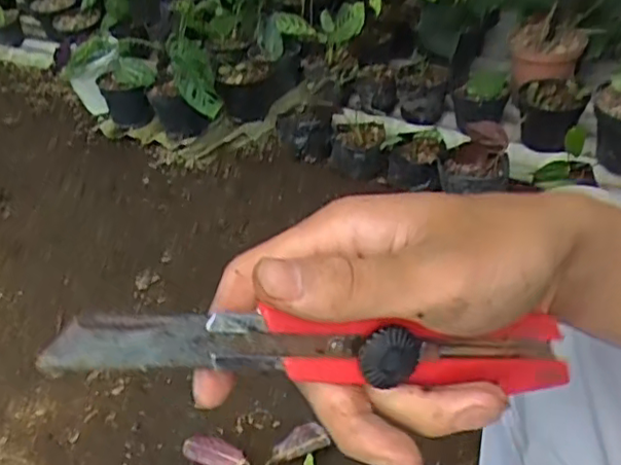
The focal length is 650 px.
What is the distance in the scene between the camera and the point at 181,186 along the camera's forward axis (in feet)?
4.104

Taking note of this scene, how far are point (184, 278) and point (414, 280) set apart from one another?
864 millimetres

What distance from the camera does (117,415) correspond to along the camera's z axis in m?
0.827

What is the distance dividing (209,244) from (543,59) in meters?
0.747

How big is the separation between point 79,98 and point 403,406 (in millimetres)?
1476

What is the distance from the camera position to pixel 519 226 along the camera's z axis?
0.758 ft

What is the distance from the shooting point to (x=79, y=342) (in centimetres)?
18.9

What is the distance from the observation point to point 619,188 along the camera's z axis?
44.07 inches

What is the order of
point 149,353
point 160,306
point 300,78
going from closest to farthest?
point 149,353 < point 160,306 < point 300,78

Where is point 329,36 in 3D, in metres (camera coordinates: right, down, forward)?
(0.041, -0.421, 1.393)

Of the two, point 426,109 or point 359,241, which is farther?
point 426,109

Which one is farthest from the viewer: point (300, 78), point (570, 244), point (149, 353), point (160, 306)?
point (300, 78)

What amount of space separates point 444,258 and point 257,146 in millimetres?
1182

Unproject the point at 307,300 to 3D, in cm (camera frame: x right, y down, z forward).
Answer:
(-0.1, 2.1, 20.2)

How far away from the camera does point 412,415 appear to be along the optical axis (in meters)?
0.226

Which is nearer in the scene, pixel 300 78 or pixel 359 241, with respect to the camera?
pixel 359 241

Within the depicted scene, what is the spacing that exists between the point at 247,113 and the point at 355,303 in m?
1.192

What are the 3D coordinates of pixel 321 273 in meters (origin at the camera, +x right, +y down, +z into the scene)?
(0.003, 0.013, 0.206)

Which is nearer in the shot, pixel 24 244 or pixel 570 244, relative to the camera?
pixel 570 244

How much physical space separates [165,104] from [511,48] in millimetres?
780

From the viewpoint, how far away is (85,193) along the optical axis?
1.284 meters

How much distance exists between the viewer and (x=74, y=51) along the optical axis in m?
1.466

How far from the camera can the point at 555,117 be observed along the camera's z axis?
1.128 metres
